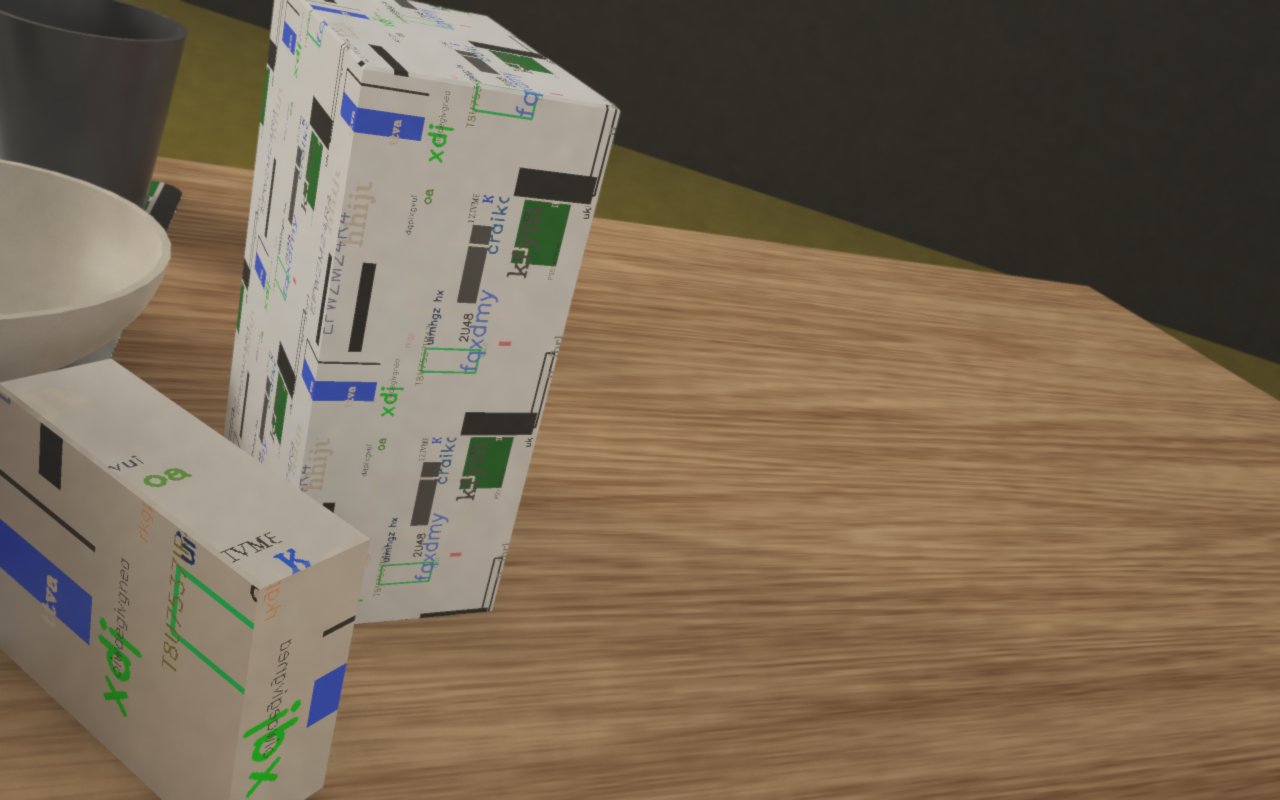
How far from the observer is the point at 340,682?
24.4cm

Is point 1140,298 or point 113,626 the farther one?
point 1140,298

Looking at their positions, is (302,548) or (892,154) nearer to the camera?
(302,548)

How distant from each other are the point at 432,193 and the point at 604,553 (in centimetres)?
16.2

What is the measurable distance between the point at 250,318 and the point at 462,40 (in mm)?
109

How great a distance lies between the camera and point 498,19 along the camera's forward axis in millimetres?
3586

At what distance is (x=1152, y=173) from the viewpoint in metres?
3.274

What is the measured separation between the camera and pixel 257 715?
0.734 feet

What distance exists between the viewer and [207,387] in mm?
406

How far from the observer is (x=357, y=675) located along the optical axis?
29.5 centimetres

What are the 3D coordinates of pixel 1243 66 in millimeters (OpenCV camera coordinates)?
(1706, -943, 3116)

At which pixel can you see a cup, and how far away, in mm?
(87,89), 466 mm

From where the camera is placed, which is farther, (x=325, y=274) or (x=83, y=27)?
(x=83, y=27)

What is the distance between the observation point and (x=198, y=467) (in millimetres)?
234

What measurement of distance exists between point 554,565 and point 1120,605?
0.776 feet

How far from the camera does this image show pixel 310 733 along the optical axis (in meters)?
0.244

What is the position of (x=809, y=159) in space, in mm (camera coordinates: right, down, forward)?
(539, -765, 3505)

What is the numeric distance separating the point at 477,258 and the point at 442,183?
0.86 inches
